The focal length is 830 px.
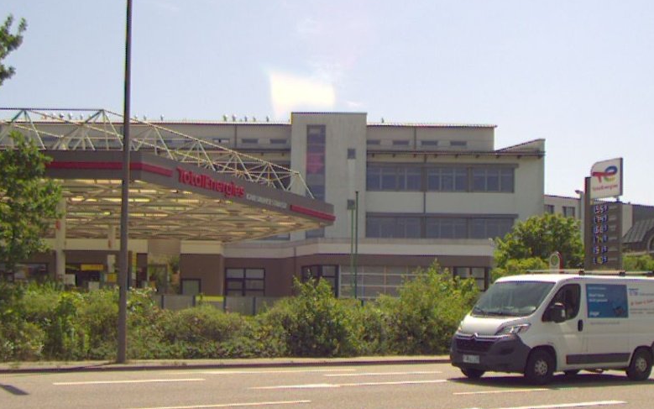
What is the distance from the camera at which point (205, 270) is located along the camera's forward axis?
144 feet

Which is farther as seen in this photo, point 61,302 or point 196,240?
point 196,240

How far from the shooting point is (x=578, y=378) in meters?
16.3

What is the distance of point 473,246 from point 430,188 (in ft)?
84.3

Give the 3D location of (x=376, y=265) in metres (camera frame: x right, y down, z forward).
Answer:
(2.59, 3.13, 43.70)

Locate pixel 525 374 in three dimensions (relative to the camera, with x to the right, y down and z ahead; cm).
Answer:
(400, 330, 1665)

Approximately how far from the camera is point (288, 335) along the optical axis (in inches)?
910

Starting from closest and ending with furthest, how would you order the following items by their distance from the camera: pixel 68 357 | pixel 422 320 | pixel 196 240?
1. pixel 68 357
2. pixel 422 320
3. pixel 196 240

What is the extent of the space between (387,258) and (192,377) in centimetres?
2927

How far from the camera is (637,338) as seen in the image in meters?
17.8

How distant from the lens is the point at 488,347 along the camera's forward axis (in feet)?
54.8

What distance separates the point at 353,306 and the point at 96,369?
11.5 m

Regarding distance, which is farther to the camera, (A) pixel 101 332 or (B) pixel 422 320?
(B) pixel 422 320

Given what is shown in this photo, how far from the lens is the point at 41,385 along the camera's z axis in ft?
40.5

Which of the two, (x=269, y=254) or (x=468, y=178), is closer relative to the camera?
(x=269, y=254)

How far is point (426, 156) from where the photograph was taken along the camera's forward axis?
69303 millimetres

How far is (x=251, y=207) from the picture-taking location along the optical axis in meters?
35.4

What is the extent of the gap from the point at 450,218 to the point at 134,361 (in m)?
52.6

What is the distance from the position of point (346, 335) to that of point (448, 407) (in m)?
12.4

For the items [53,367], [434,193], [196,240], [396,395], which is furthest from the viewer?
[434,193]

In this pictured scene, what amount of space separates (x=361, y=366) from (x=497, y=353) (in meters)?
3.07

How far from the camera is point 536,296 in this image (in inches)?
720

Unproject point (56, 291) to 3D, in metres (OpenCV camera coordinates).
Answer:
(-6.73, 2.07, 20.11)
